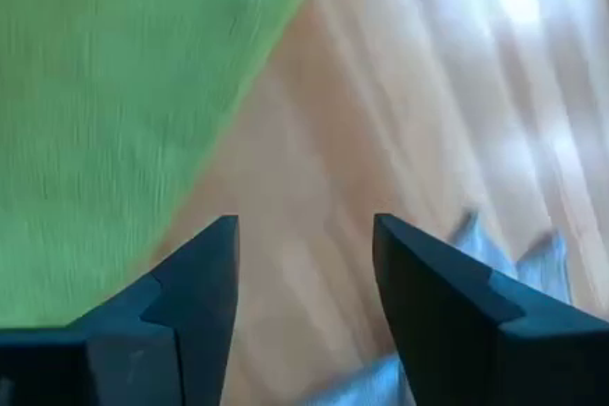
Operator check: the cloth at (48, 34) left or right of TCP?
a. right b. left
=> b.
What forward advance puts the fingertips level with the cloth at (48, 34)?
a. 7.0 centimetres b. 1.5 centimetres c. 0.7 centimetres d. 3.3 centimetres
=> a.
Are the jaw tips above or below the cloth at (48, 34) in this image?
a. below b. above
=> a.
